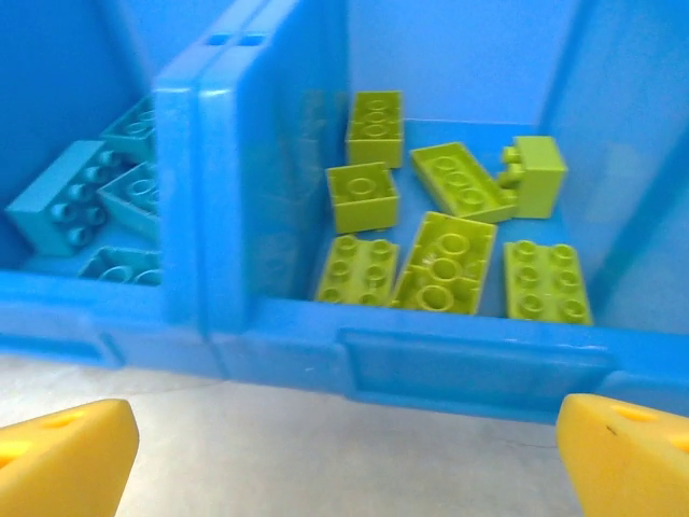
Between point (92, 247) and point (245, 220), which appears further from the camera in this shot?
point (92, 247)

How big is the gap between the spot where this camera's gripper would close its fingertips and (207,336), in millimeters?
49

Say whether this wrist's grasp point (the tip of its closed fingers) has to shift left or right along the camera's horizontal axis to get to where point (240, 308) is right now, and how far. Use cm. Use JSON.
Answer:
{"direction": "left", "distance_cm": 2.8}

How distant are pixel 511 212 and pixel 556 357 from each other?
0.119 metres

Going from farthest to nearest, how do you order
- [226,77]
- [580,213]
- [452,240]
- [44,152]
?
[44,152] > [580,213] > [452,240] > [226,77]

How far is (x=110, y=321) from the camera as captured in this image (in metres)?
0.124

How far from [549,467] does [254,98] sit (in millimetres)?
151

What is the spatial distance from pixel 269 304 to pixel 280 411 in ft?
0.189

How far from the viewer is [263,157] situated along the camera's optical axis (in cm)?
12.4

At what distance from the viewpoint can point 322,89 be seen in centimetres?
19.4

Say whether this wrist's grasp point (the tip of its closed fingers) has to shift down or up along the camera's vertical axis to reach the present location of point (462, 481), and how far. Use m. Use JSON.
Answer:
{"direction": "down", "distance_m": 0.039}

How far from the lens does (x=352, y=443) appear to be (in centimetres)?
15.1

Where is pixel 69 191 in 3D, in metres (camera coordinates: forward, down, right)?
(0.211, -0.035, -0.136)

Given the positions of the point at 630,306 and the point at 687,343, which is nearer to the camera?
the point at 687,343

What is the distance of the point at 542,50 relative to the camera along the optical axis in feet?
0.792

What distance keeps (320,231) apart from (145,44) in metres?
0.198

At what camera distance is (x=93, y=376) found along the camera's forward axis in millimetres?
174

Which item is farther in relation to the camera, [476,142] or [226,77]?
[476,142]

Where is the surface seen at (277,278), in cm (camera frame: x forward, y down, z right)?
(14.5, 0.6, -2.1)

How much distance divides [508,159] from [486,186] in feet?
0.057

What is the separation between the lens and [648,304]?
0.140m

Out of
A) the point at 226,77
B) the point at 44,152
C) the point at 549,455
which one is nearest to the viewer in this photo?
the point at 226,77

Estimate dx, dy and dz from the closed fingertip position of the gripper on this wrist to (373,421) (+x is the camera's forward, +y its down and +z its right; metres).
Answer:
(0.063, 0.025, 0.011)

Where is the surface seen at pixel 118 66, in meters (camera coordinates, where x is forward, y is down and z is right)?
(0.275, -0.127, -0.144)

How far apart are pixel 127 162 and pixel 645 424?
26.3 cm

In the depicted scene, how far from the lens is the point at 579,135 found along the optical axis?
21.9 centimetres

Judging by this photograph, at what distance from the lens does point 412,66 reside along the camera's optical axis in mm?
263
